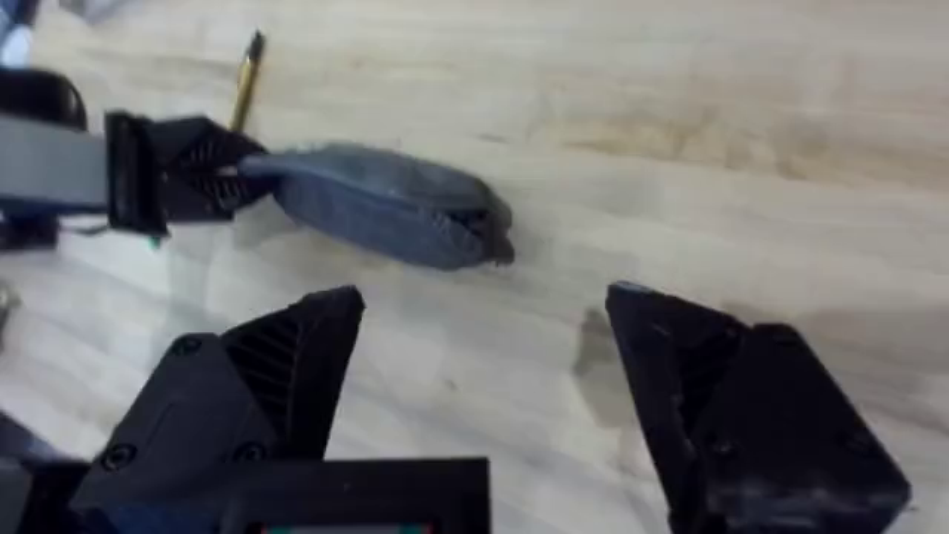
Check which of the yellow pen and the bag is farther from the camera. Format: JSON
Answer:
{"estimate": "yellow pen"}
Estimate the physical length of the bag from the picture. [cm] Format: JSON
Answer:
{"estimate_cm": 22.5}
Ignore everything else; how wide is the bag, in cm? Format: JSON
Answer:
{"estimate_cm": 8.3}
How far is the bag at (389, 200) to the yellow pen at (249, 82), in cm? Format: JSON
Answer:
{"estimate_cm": 31.2}
